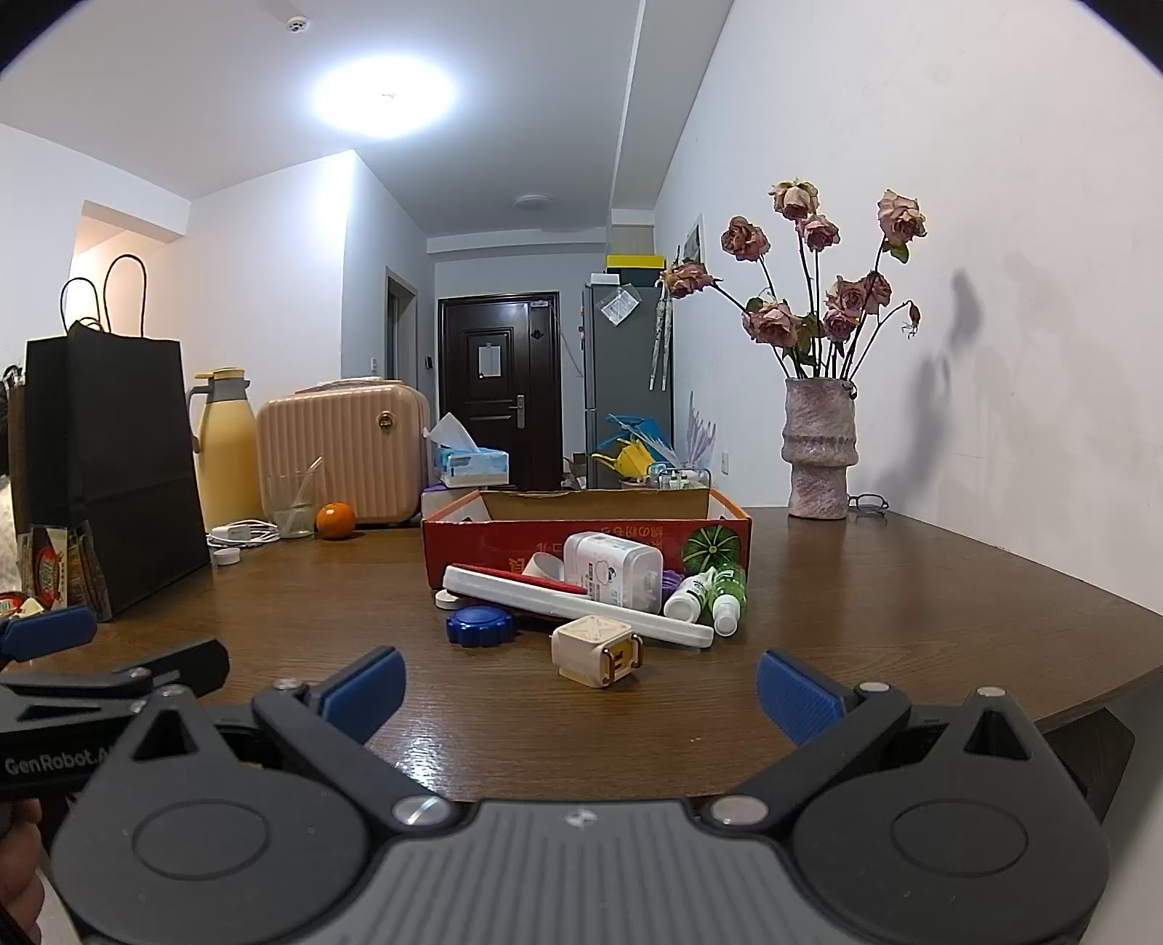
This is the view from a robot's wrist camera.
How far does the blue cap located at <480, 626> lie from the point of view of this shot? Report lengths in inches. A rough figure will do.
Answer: I'd estimate 16 in.
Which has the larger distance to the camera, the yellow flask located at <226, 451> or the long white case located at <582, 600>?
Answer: It's the yellow flask.
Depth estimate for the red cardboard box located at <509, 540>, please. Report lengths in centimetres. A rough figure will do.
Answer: 52 cm or so.
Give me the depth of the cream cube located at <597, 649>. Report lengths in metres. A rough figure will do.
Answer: The cream cube located at <597, 649> sits about 0.33 m away.
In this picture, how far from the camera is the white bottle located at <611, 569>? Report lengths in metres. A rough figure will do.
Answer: Estimated at 0.43 m.
